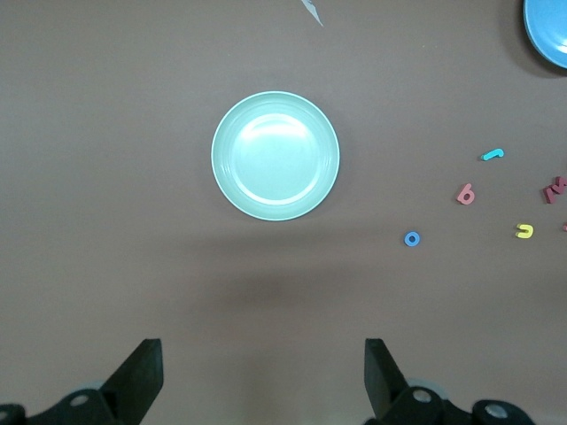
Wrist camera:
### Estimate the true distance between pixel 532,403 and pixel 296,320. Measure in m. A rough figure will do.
0.47 m.

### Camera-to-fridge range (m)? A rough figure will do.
Fridge not visible.

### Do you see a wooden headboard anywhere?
No.

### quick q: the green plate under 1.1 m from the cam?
Yes.

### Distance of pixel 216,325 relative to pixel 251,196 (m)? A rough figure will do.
0.24 m.

